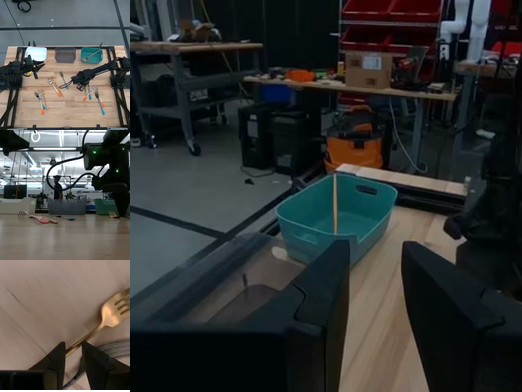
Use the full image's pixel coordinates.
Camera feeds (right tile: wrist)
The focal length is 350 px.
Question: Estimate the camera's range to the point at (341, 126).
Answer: I'd estimate 285.8 cm.

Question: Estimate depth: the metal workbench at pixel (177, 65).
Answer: The depth is 333.4 cm.

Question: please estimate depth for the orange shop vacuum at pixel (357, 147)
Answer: It's about 274.2 cm away.

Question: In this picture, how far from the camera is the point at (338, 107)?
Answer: It's roughly 350.4 cm from the lens.

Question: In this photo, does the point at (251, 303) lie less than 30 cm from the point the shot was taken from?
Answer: no

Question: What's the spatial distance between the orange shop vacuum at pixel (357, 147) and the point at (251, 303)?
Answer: Best guess: 235.3 cm.

